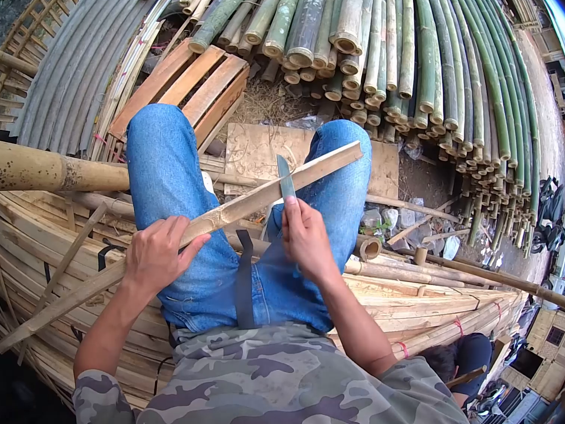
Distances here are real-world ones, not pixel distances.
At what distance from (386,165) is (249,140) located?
0.912 meters

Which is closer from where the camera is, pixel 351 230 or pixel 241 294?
pixel 241 294

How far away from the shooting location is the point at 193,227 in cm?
30.3

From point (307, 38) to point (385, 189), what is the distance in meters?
1.096

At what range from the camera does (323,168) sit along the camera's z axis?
35.3 centimetres

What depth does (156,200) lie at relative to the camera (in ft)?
0.946

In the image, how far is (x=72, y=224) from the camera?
44.5 centimetres

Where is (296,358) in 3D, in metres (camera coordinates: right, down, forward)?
(0.021, 0.191, 0.256)

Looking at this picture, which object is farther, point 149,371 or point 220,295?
point 149,371

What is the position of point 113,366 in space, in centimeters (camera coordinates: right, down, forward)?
(-26.2, 24.7, 22.5)

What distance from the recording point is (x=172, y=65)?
75.1cm

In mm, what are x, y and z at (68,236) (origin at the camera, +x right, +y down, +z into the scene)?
(-569, 70, 410)

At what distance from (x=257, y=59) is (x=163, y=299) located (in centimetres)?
130.9

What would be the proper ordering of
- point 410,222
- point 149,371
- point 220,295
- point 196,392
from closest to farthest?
1. point 196,392
2. point 220,295
3. point 149,371
4. point 410,222

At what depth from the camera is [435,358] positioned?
1.497 feet

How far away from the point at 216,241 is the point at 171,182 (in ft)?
0.388

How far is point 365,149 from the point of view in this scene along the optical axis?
1.241 ft

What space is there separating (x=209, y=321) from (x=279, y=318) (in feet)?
0.359

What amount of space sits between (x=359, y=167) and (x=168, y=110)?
32.3 cm

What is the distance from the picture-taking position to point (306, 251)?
0.298 meters

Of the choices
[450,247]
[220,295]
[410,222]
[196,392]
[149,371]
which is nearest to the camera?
[196,392]

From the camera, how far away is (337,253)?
0.381 metres

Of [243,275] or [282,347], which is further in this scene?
[243,275]
